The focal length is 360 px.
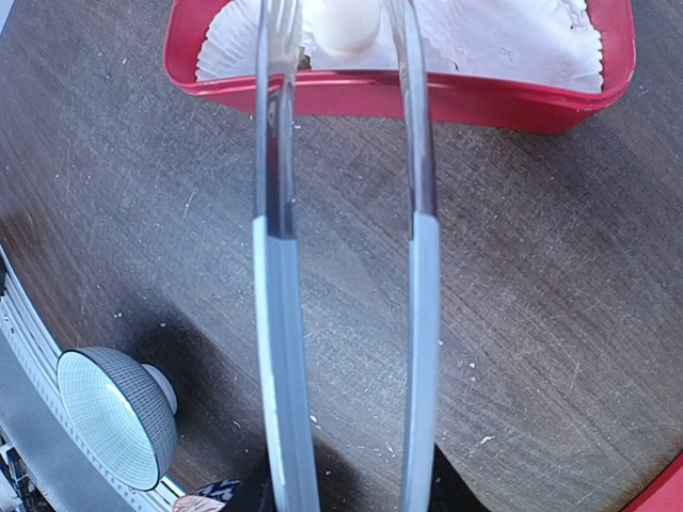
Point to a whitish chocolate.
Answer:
(347, 24)

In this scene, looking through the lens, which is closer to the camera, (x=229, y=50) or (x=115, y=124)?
(x=229, y=50)

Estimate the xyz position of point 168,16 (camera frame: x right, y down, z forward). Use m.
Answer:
(-0.122, -0.162, 0.189)

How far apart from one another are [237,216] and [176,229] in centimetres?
4.8

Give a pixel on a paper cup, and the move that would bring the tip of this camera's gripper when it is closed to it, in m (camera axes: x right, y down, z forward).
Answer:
[229,48], offset (-0.062, -0.161, 0.069)

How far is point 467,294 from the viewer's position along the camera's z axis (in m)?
0.165

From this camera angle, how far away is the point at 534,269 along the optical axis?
15.4cm

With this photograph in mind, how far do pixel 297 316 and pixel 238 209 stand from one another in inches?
5.59

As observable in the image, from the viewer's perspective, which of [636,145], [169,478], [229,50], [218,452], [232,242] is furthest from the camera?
[169,478]

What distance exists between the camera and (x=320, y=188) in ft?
0.584

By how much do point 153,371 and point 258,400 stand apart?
0.298ft

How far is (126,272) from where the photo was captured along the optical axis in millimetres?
230

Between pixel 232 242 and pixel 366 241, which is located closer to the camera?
pixel 366 241

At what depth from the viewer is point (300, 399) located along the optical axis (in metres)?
0.063

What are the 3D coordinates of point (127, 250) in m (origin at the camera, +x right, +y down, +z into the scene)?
(-0.157, -0.003, 0.227)

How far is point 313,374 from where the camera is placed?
196mm

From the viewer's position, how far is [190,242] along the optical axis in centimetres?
20.7

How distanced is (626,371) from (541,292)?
7.2 cm

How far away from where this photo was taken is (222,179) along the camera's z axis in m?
0.194
